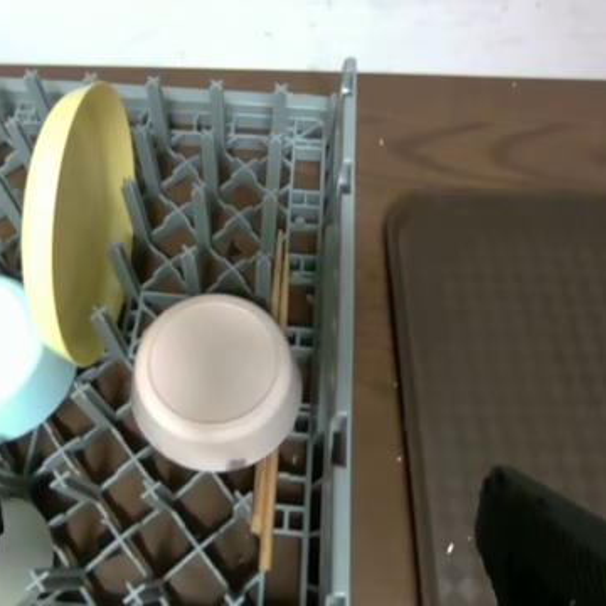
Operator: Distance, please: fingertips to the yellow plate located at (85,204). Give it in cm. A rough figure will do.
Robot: 30 cm
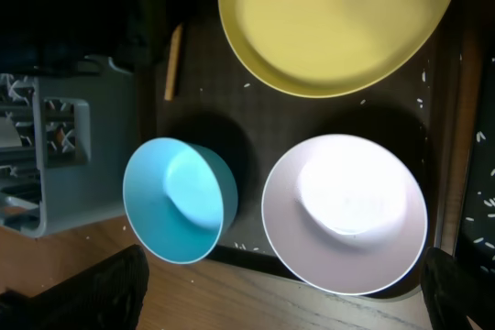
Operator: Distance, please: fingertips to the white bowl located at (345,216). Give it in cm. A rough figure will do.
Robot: 17 cm
